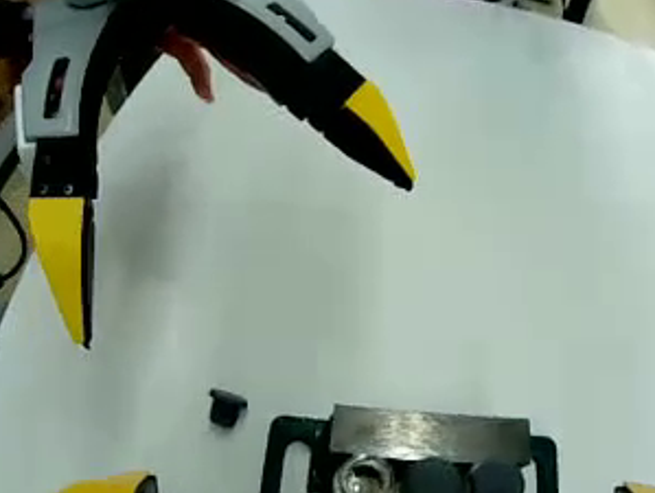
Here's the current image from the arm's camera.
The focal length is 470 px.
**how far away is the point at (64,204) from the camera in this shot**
13.4cm

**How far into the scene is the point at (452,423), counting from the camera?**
16.6cm

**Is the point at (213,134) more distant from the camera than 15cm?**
yes

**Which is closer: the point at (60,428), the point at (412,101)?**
the point at (60,428)

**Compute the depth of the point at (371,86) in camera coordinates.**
19.5cm

